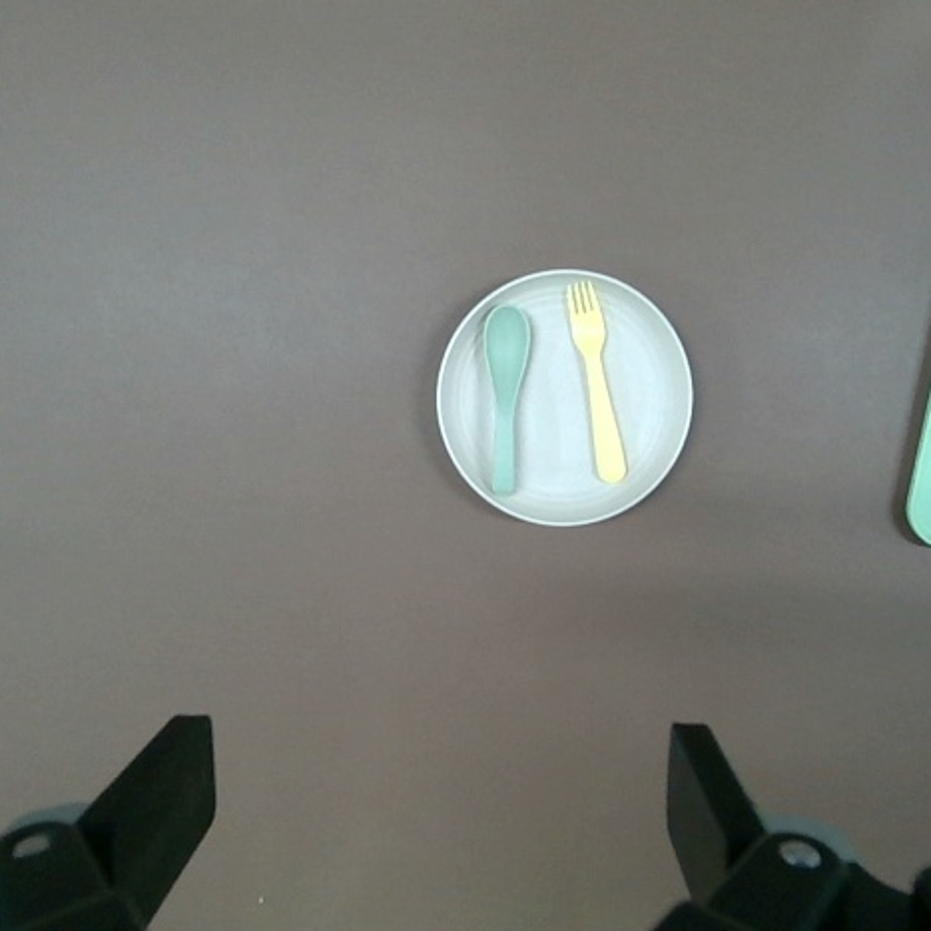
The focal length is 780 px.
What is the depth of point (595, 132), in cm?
60.4
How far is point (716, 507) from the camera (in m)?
0.637
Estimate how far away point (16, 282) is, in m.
0.611
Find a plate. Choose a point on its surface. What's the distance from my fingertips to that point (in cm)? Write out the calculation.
Where the fingertips would meet: at (442, 767), depth: about 16.4 cm
Plate: at (644, 369), depth: about 62.2 cm
Ahead = object depth - fingertip depth = 62.2 - 16.4 = 45.8 cm
Right of the fingertips: about 13.4 cm
Down from the fingertips: about -14.7 cm
Straight-line distance = sqrt(ahead^2 + right^2 + down^2) = sqrt(45.8^2 + 13.4^2 + (-14.7)^2) = 49.9 cm
